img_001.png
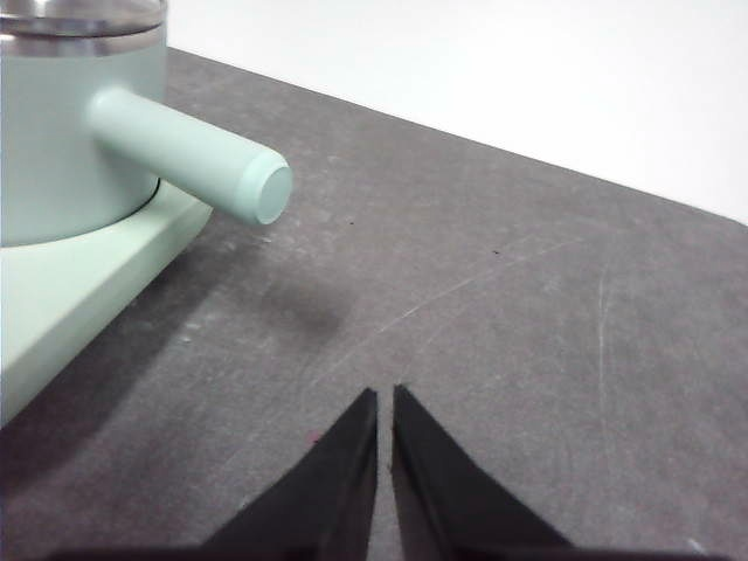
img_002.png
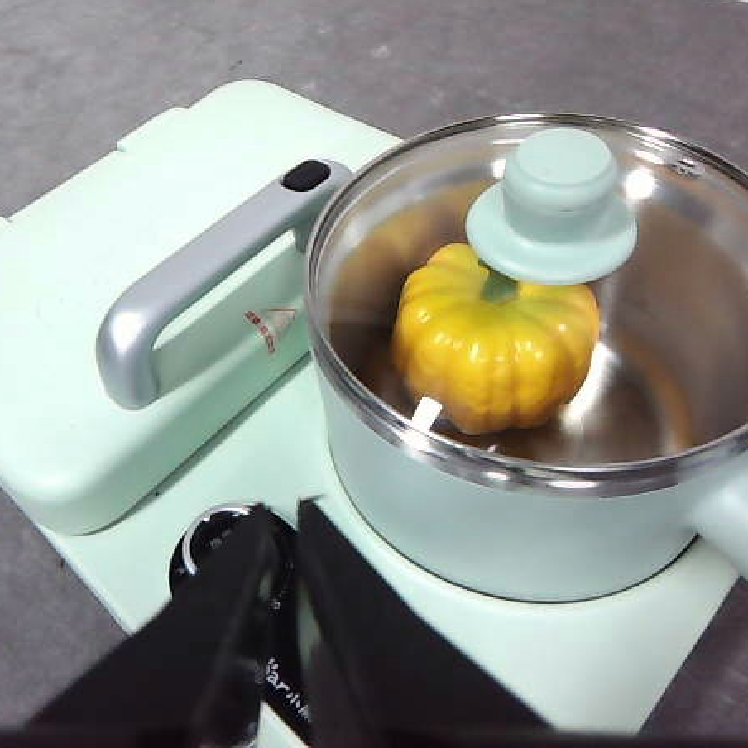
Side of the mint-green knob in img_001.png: left.
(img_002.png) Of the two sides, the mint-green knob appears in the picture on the right.
